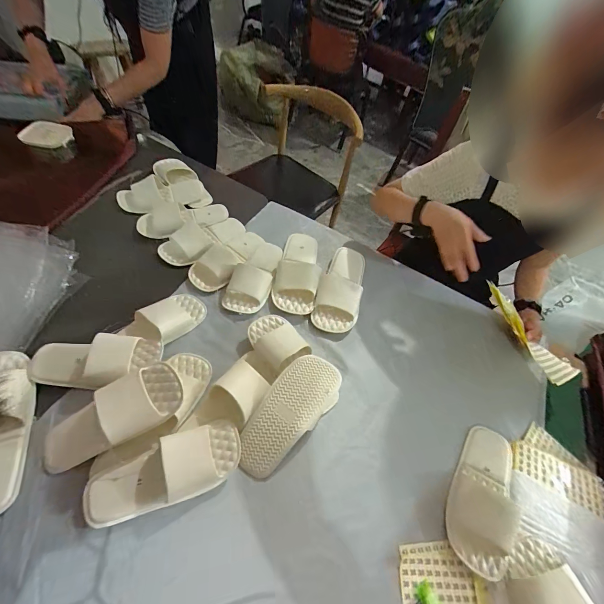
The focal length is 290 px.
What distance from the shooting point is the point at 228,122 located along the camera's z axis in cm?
207.3

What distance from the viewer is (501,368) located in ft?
2.145

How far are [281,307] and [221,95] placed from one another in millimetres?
1966

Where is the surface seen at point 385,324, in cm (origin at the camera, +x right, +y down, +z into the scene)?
(20.3, 5.4, 69.7)

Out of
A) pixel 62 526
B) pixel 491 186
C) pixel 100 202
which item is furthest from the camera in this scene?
pixel 100 202

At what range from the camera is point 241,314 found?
2.165 ft

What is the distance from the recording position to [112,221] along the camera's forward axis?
75.0 centimetres

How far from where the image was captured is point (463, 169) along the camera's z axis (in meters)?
0.656

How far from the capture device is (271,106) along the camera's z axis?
6.092ft

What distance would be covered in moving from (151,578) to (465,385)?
648 millimetres

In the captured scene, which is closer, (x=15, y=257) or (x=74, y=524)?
(x=74, y=524)

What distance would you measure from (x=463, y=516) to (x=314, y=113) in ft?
7.075

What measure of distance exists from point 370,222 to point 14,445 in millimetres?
1744

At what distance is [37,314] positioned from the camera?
1.928 feet

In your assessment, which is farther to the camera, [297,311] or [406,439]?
[297,311]

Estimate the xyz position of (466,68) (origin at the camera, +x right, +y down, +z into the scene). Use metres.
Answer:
(0.809, -1.151, 1.418)

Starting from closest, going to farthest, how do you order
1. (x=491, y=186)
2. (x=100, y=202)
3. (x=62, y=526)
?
1. (x=62, y=526)
2. (x=491, y=186)
3. (x=100, y=202)

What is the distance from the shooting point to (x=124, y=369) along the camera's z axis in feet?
1.662

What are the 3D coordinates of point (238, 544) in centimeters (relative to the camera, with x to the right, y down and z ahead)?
(-10.0, 38.2, 45.3)

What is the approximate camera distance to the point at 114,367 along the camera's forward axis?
50.5 centimetres

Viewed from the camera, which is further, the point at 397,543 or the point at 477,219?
the point at 477,219

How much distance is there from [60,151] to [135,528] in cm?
95.3

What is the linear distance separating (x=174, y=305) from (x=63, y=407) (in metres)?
0.258
